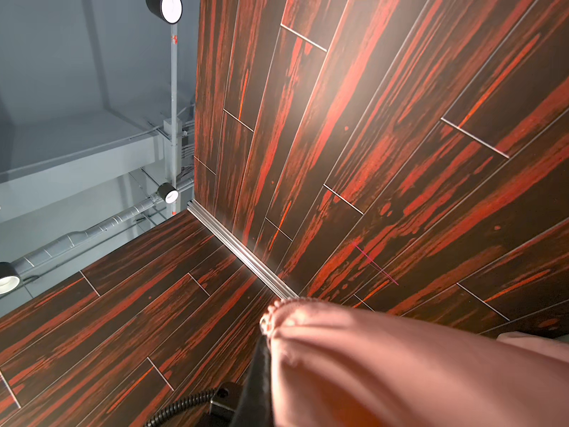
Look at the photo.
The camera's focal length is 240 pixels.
**Question:** Say how far the spot at (129, 244) is from the spot at (196, 382). Answer in cm. Answer in JSON.
**Answer:** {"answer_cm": 47.2}

**Question:** what is distance of the spot at (184, 216) to the camera
Answer in cm. Answer in JSON.
**Answer:** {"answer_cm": 95.7}

**Question:** Give the depth of the spot at (147, 138) relative to the camera. Answer in cm. Answer in JSON.
**Answer:** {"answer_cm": 230.0}

**Question:** Give the depth of the spot at (280, 351) relative to the camera. Answer in cm. Answer in JSON.
**Answer:** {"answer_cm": 9.0}

**Question:** What's the depth to the spot at (90, 163)? Answer in cm. Answer in JSON.
**Answer:** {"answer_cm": 195.3}

**Question:** Depth estimate for the spot at (341, 230), please. Answer in cm. Answer in JSON.
**Answer:** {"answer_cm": 61.6}

**Question:** camera to the spot at (196, 382) distance pls
Answer in cm. Answer in JSON.
**Answer:** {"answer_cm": 64.4}

**Question:** What is the direct line distance between the spot at (90, 163) and the spot at (184, 216)? Answer in cm. Answer in JSON.
**Answer:** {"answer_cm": 165.6}

